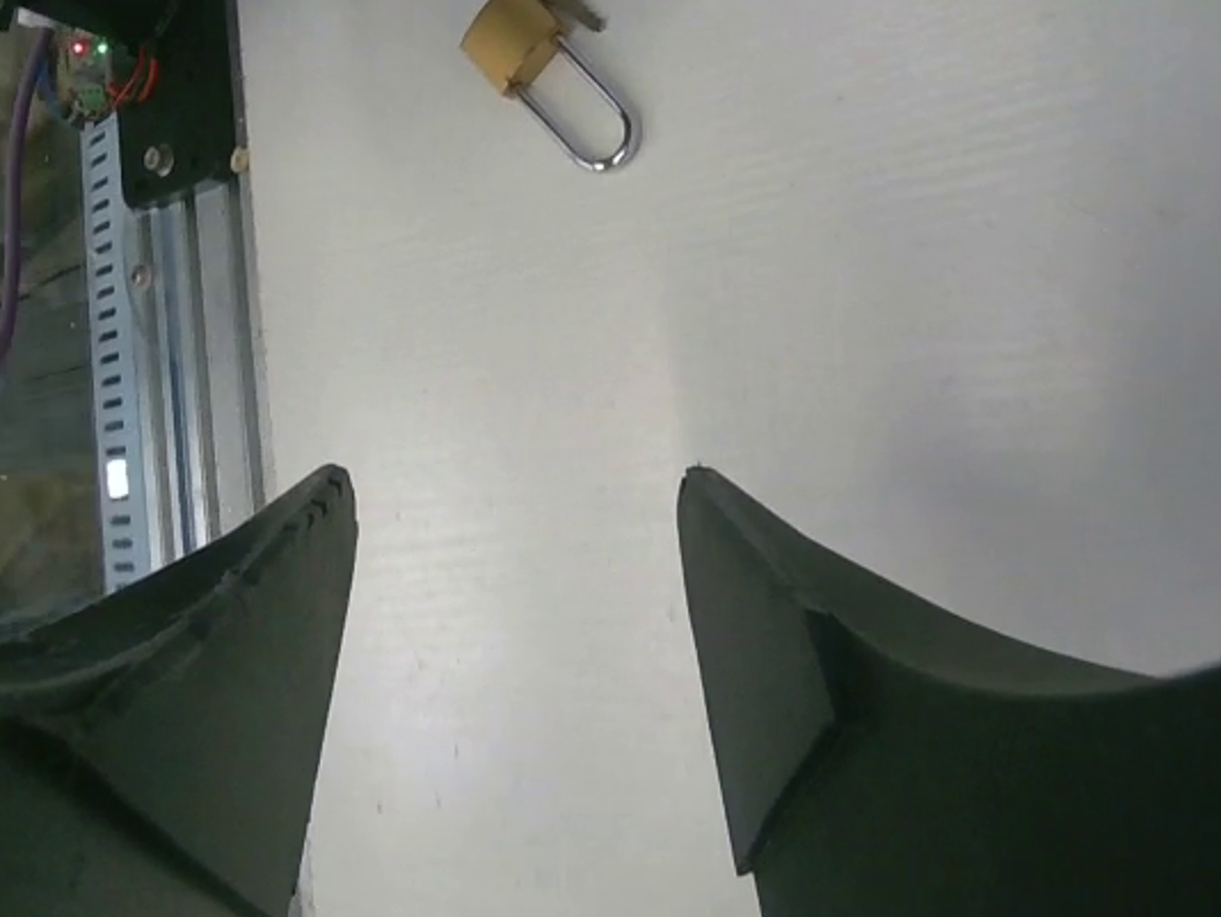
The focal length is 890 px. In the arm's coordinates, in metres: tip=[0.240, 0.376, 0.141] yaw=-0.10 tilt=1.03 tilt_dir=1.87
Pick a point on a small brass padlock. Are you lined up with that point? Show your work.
Small brass padlock: pixel (515, 37)
Going straight down, the gripper lands at: (758, 454)
Offset right in the image ≈ -0.075 m
Offset up in the image ≈ 0.133 m
Image right, in the arm's axes = (cos(yaw), sin(yaw)) = (cos(-0.10), sin(-0.10)) = (0.995, -0.100)
Image up, in the arm's axes = (-sin(yaw), cos(yaw)) = (0.100, 0.995)
Move = offset right * image right + offset up * image up = -0.075 * (0.995, -0.100) + 0.133 * (0.100, 0.995) = (-0.061, 0.140) m
Goal = tip + move = (0.240, 0.376) + (-0.061, 0.140) = (0.179, 0.516) m
Length of the move = sqrt((-0.061)^2 + 0.140^2) = 0.153 m
Lined up (within 0.02 m)? 0.153 >= 0.02, so no
